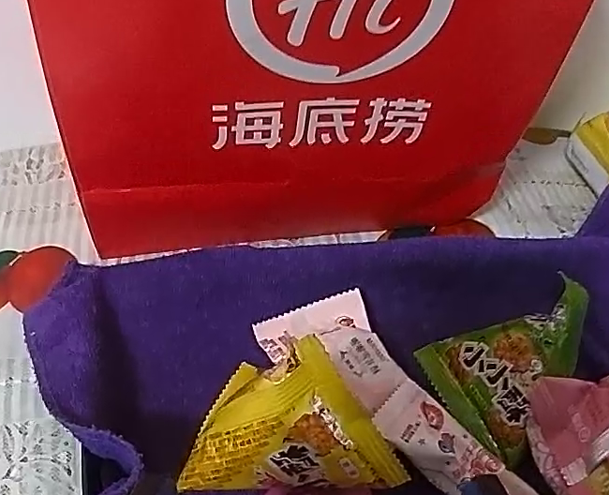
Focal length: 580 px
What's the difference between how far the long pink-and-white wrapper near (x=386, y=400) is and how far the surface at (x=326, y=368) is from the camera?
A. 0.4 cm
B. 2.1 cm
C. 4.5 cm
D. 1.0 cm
C
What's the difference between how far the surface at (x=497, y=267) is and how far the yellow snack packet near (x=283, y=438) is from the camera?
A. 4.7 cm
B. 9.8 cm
B
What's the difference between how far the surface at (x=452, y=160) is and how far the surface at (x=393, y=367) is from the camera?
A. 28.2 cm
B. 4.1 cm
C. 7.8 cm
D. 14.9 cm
B
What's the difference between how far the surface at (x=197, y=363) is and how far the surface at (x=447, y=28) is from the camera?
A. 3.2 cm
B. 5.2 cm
A
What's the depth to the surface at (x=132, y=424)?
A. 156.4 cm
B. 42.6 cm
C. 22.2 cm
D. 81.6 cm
C
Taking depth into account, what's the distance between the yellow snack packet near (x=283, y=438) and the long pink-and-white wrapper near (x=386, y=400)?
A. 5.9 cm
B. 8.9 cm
A
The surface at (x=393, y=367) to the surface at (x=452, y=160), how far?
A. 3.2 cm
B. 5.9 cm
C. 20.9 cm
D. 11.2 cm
D
